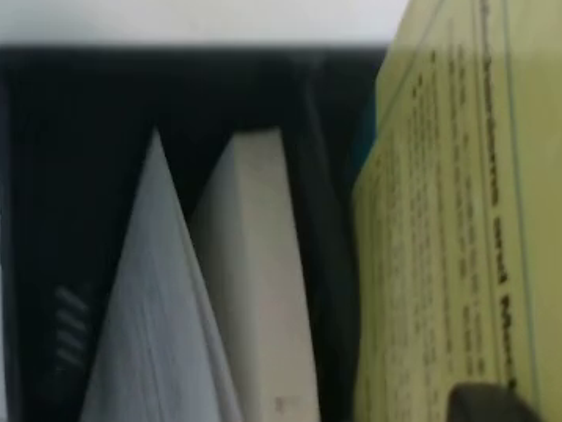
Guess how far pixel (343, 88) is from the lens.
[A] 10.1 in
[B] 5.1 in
A
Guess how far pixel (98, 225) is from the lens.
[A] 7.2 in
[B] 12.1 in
B
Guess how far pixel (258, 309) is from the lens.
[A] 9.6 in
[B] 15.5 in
A
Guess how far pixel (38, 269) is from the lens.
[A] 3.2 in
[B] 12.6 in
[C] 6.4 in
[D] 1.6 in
B
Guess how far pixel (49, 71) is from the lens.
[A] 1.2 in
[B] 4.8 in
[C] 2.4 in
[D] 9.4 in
D
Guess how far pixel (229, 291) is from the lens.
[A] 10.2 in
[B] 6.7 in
A
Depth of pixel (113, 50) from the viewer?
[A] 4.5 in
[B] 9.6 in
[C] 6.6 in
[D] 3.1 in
B
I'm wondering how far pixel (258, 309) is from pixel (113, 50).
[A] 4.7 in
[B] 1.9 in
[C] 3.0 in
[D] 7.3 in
C
